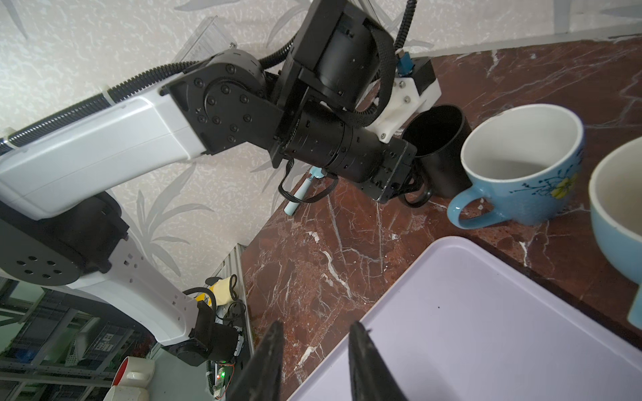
I need the approach-axis distance from the fingertips to the upright black mug at [441, 152].
A: 9.3 cm B: 43.5 cm C: 20.1 cm
-> C
Exercise: find the lateral displacement from the fingertips to the upright black mug at [441, 152].
A: right by 15.7 cm B: left by 15.7 cm
-> A
How far is the upright black mug at [441, 152] displaced vertically from the end effector's aim, in the end effector frame?
-> Up by 1.7 cm.
